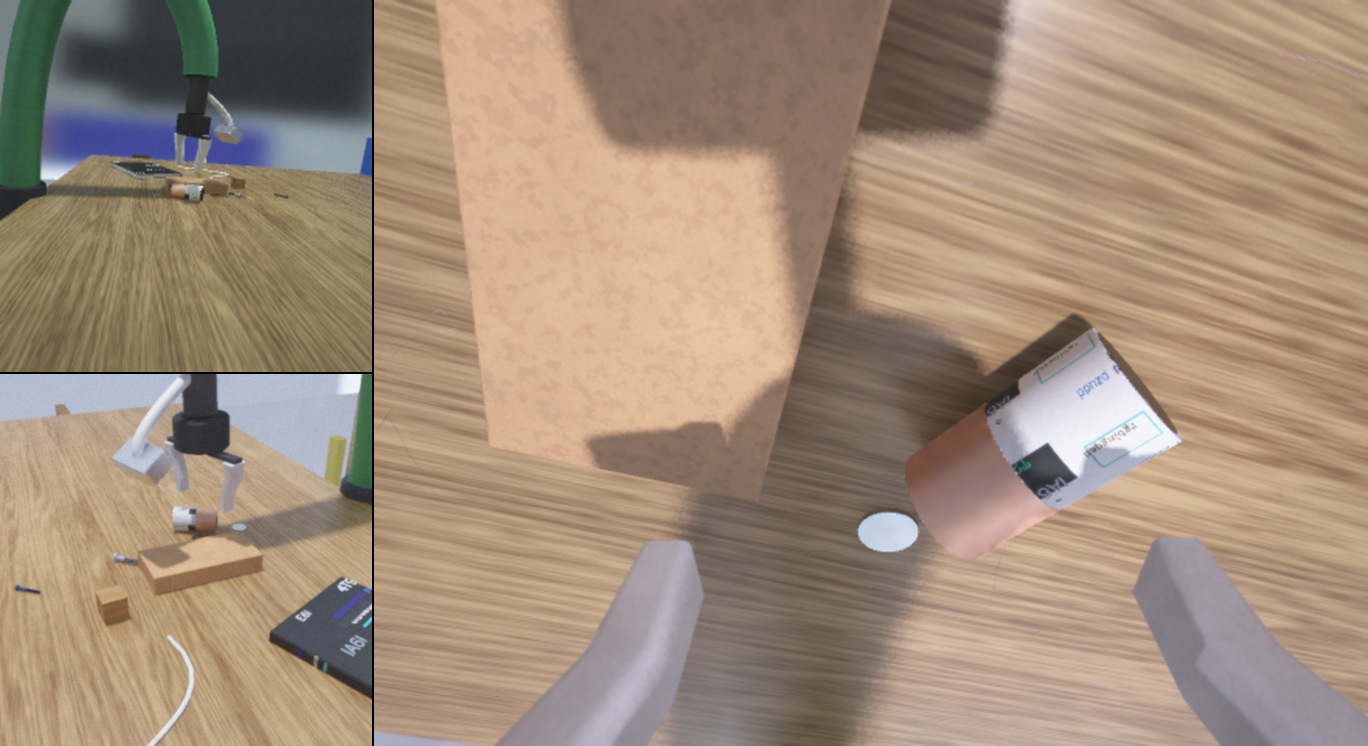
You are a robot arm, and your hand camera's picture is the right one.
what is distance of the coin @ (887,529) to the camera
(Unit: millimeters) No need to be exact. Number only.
186
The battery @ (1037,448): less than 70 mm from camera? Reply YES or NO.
NO.
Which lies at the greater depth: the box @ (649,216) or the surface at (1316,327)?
surface at (1316,327)
